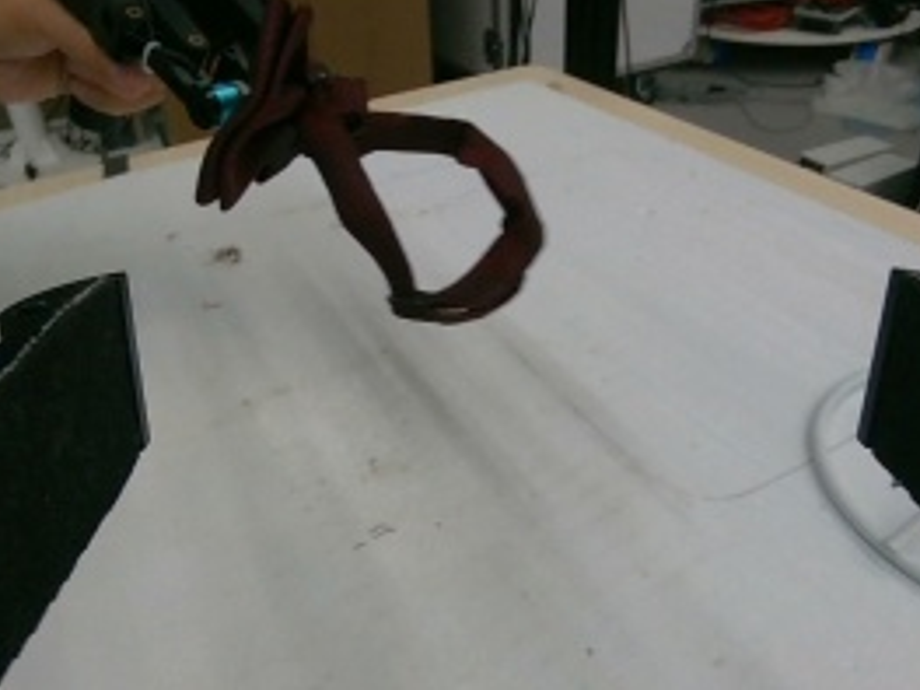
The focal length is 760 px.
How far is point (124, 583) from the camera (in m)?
0.268
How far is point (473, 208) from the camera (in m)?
0.502
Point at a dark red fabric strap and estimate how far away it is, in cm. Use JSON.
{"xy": [302, 117], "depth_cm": 21.7}
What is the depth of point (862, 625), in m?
0.234
